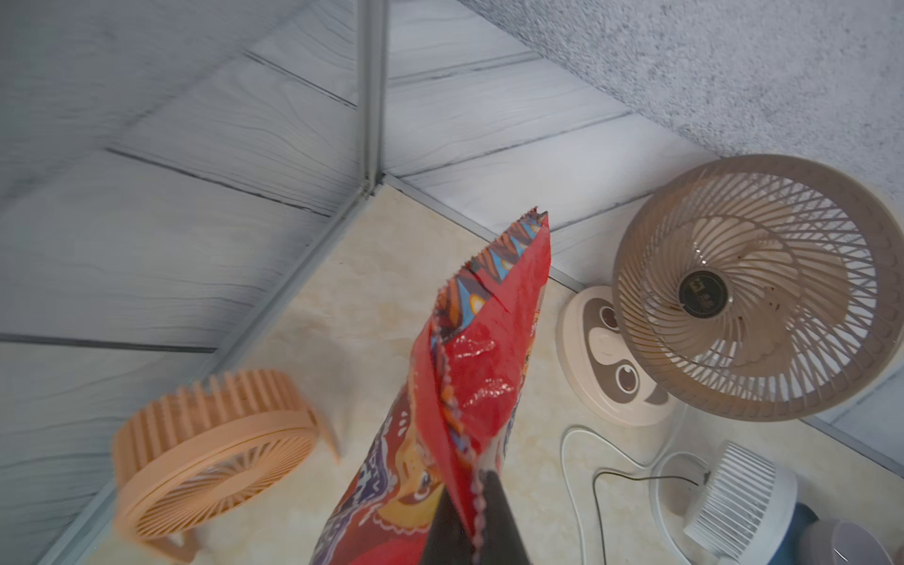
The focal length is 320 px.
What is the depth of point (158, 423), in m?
0.21
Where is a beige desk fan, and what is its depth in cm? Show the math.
Position in the image: (749, 288)
Edges: (758, 155), (758, 421)
Span in pixels = 421 - 155 = 266 px
Physical span: about 22.6 cm
Distance = focal length * physical span / span in pixels = 320 * 22.6 / 266 = 27.2 cm
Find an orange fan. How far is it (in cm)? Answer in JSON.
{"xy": [216, 439], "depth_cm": 21.5}
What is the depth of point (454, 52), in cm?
38.3
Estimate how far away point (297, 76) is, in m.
0.32
